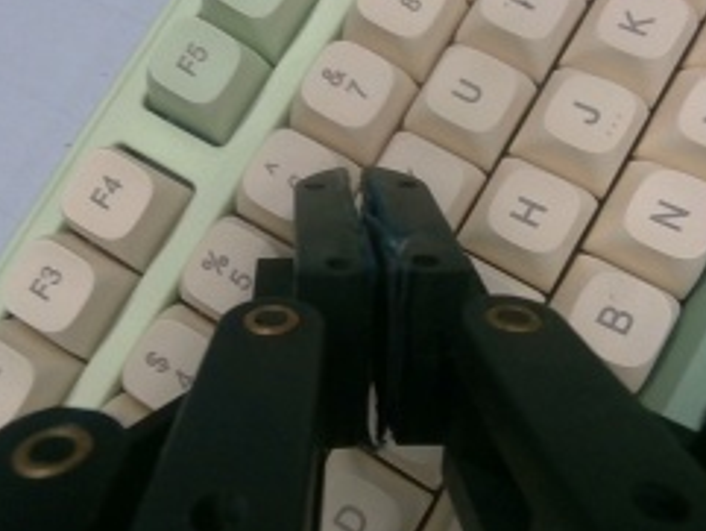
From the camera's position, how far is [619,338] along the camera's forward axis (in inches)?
3.87

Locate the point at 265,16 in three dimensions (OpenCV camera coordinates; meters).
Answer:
(-0.016, -0.045, 0.115)

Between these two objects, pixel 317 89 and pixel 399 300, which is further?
pixel 317 89

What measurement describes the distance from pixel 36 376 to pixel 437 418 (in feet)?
0.23

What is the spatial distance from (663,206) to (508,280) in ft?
0.09

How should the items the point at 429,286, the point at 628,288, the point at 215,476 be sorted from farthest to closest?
the point at 628,288 > the point at 429,286 > the point at 215,476

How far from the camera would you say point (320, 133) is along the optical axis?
11.1cm

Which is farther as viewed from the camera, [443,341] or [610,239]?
[610,239]

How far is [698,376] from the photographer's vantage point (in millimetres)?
97

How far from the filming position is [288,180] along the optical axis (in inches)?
4.27

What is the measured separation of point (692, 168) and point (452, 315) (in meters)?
0.05

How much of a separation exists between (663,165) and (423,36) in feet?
0.15

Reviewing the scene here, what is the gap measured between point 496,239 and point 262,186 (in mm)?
40

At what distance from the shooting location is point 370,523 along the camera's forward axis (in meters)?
0.10

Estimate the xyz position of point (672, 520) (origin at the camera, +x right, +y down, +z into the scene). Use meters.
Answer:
(0.027, 0.021, 0.054)

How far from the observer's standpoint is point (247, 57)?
0.12m

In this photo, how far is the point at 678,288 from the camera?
0.10m

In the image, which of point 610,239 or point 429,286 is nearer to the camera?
point 429,286

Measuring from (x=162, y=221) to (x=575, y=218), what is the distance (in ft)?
0.23

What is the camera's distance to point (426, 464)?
100mm

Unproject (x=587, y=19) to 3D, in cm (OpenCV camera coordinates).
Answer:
(4.1, -4.3, 11.3)

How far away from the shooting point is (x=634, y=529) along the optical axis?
0.166 feet

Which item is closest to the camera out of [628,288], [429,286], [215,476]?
[215,476]
